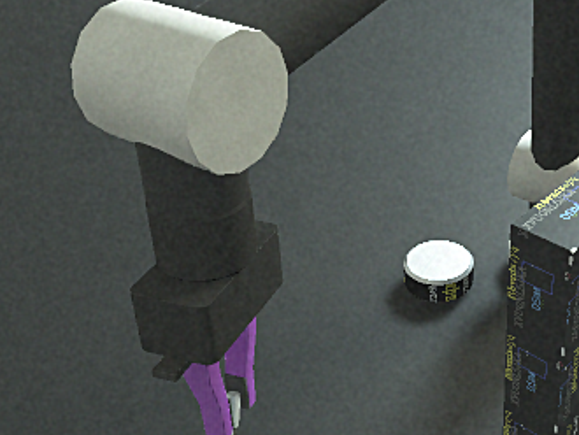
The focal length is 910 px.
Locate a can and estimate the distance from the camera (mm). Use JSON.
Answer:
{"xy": [439, 270], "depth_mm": 1073}

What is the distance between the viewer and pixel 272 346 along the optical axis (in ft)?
3.465

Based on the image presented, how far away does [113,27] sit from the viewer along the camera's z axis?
52.0cm

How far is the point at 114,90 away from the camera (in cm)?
51.3

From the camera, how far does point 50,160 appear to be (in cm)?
145.2

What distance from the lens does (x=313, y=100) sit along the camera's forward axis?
1.518 meters
